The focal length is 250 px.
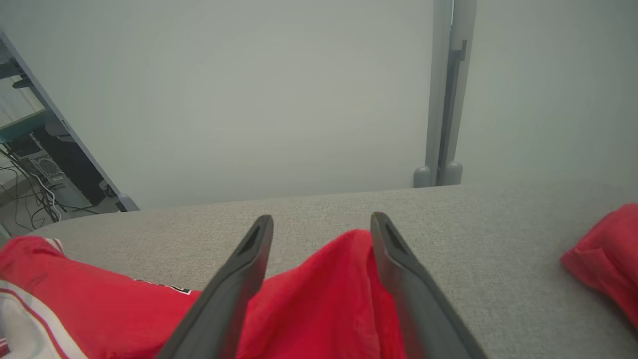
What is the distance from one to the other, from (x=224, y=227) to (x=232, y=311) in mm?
305

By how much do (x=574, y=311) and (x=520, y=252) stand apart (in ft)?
0.201

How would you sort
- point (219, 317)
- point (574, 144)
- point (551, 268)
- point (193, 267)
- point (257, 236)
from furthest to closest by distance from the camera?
point (574, 144) > point (193, 267) > point (551, 268) > point (257, 236) > point (219, 317)

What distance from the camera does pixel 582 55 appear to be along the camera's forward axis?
37.9 cm

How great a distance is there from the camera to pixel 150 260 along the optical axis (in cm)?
32.1

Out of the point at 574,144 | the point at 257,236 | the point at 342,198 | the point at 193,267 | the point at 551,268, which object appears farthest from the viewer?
the point at 574,144

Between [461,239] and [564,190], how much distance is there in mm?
166

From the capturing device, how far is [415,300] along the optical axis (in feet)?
0.227

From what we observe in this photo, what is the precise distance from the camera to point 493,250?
0.756 feet

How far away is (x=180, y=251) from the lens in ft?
1.066

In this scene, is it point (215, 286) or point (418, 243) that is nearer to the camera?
point (215, 286)

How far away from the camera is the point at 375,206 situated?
1.069 feet

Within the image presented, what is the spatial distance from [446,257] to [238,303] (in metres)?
0.220

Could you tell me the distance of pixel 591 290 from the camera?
181 mm

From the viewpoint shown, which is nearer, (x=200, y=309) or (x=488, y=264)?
(x=200, y=309)

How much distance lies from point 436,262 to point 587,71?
474 millimetres

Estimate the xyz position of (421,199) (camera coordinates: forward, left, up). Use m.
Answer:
(0.322, -0.136, -0.001)

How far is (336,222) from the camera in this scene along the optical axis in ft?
1.016

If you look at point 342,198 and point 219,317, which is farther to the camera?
point 342,198

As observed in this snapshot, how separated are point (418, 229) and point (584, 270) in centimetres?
13.6

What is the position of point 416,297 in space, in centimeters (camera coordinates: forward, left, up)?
(6.9, -2.8, -2.8)

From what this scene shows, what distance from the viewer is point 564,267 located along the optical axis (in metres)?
0.202

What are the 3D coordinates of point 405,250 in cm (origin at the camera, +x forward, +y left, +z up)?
(8.6, -3.1, -1.8)
